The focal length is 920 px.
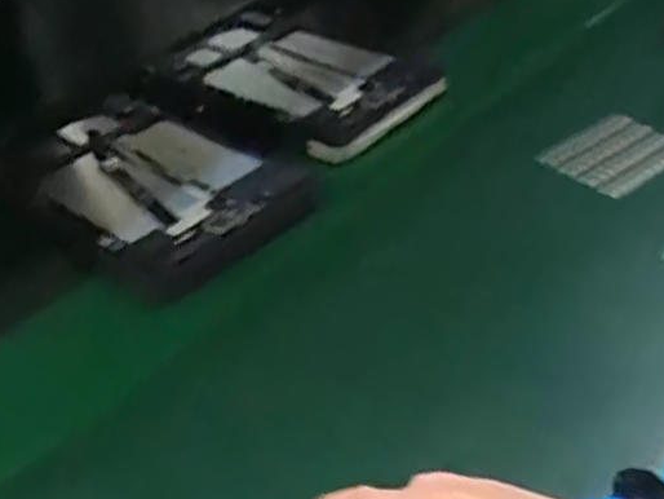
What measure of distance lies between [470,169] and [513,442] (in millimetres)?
437

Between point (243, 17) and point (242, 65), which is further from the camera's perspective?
point (243, 17)

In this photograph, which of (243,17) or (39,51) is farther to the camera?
(39,51)

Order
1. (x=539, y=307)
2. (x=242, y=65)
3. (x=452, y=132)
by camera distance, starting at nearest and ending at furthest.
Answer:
(x=452, y=132) < (x=242, y=65) < (x=539, y=307)

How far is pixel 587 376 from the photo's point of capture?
0.965 meters

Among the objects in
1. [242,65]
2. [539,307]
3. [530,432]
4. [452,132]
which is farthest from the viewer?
[530,432]

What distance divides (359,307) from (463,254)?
113mm

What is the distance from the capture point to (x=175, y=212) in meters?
0.667

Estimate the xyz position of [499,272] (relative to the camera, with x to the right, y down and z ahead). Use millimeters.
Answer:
(159, 21, 864)

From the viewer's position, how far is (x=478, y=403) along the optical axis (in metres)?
1.023

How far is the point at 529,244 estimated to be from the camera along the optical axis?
829mm

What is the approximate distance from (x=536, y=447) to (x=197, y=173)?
0.567m

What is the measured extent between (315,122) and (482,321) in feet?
0.998

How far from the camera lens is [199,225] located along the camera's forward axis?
25.40 inches

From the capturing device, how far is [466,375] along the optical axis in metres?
0.989

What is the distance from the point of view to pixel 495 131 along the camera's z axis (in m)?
0.691

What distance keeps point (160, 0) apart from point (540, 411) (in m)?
0.733

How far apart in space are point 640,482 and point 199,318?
1.367 ft

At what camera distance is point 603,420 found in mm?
1007

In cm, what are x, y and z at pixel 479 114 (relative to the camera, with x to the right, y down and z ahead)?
(11.0, -10.0, 68.0)

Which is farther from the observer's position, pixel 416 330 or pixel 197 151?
pixel 416 330

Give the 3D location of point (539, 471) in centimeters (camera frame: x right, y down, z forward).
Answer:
(24.6, 26.3, 107.6)

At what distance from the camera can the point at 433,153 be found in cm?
73.7
